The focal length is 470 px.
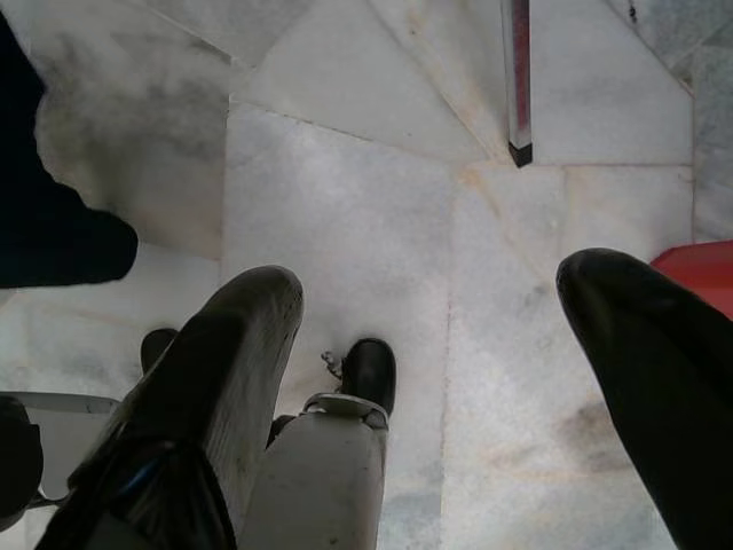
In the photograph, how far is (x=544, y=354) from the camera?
0.624 metres

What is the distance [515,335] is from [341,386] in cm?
24.7

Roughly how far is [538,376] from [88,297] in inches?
24.88

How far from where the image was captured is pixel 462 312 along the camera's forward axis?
0.625m

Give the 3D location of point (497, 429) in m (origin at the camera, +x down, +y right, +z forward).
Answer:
(0.219, 0.183, 0.634)

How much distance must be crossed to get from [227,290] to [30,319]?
2.355 feet

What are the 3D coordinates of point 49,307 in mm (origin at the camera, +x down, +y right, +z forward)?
(51, -442, 640)

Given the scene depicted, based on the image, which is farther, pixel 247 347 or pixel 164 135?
pixel 164 135

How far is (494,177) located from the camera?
60.9 cm

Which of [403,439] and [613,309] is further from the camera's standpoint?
[403,439]

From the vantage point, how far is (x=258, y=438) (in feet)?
0.251

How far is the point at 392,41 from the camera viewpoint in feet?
2.004

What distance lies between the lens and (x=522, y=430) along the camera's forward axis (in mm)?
628

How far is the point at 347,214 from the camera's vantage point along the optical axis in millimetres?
624

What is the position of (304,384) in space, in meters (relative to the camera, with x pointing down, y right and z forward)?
(0.158, -0.085, 0.640)

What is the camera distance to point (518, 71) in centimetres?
53.0

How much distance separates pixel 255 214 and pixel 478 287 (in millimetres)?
318

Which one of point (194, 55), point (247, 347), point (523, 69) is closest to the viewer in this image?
point (247, 347)

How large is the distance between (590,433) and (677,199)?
1.077 feet

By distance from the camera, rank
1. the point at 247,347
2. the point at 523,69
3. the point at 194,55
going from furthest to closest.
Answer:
the point at 194,55
the point at 523,69
the point at 247,347

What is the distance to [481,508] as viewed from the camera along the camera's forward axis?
2.068 feet

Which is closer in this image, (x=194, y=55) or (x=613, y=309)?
(x=613, y=309)

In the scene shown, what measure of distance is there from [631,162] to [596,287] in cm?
60.7
